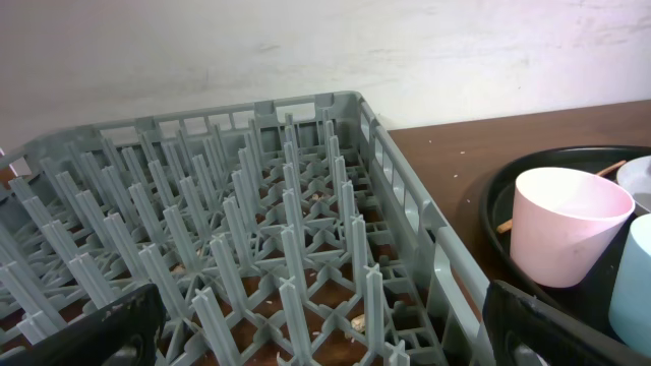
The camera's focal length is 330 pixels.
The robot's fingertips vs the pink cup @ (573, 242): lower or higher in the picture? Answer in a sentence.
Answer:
The robot's fingertips are lower in the picture.
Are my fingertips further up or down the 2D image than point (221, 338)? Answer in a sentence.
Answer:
In the 2D image, the fingertips appear further up.
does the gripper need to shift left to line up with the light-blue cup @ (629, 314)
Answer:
No.
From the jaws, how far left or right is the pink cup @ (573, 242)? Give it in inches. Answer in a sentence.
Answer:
The lateral move that lines the hand up with the pink cup @ (573, 242) is 7.2 in to the right.
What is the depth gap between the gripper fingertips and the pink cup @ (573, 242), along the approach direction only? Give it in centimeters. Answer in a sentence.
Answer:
The approach depth from the fingertips to the pink cup @ (573, 242) is about 12.9 cm.
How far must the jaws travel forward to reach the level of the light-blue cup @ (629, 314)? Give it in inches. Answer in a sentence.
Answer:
The approach depth from the fingertips to the light-blue cup @ (629, 314) is about 3.6 in.
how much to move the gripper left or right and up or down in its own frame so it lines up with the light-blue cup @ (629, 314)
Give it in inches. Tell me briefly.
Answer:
Move 8.2 in to the right and 4.2 in down.
